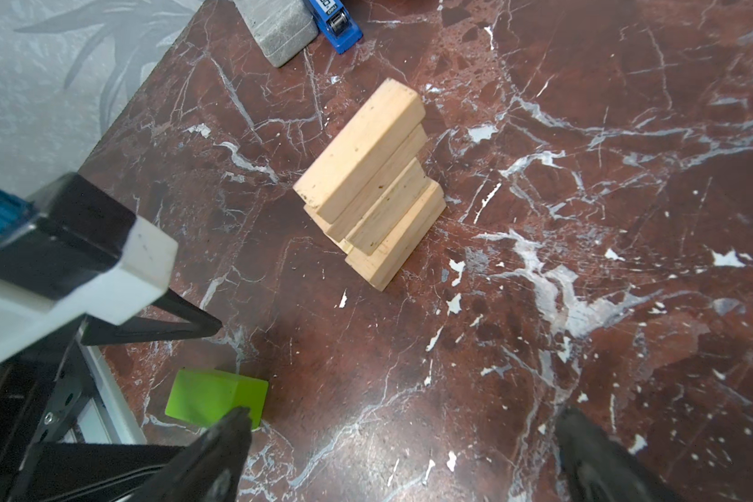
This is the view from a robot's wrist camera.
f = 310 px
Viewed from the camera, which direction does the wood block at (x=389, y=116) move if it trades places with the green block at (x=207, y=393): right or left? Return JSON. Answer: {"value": "left"}
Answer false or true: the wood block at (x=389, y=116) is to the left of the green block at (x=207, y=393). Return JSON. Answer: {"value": "false"}
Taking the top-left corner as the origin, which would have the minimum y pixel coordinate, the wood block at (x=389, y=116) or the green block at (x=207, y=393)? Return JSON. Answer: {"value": "the wood block"}
